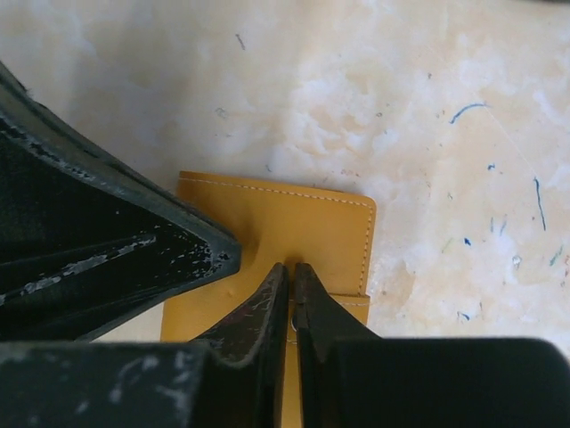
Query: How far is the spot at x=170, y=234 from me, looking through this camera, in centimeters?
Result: ~12.1 cm.
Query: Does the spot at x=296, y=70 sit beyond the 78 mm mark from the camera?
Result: Yes.
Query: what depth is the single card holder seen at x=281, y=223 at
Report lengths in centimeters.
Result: ~15.3 cm.
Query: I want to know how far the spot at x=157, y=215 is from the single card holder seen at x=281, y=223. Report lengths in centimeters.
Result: ~5.3 cm.
